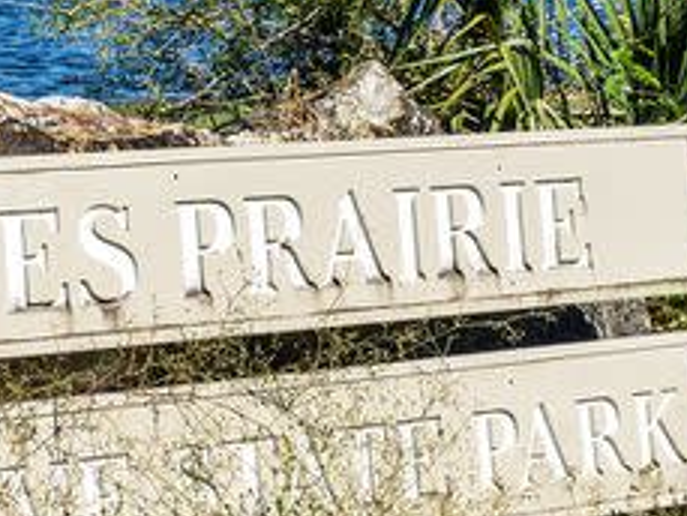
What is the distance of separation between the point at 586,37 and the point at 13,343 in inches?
141

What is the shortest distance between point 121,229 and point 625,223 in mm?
1282

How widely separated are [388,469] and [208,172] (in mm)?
751

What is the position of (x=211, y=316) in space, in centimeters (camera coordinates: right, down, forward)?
(-28, 13, 494)

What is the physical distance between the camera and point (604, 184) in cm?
545

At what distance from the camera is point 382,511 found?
4.98m

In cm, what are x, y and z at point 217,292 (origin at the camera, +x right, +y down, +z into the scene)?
(-27, 7, 495)

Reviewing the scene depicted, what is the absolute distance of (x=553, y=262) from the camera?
5.36 meters

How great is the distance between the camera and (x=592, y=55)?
7.77 m

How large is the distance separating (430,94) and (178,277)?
9.14 ft

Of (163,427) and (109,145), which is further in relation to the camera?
(109,145)

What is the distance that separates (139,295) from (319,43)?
3887 mm

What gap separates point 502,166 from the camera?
5295 mm

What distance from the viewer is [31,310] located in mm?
4724

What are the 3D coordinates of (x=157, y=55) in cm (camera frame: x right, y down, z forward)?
(-75, -81, 927)

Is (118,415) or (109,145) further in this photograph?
(109,145)

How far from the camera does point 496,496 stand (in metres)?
5.19

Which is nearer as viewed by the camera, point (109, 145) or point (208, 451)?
point (208, 451)

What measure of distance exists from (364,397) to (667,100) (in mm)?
2924

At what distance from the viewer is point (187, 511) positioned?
484cm

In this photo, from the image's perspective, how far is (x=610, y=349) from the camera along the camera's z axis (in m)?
5.39
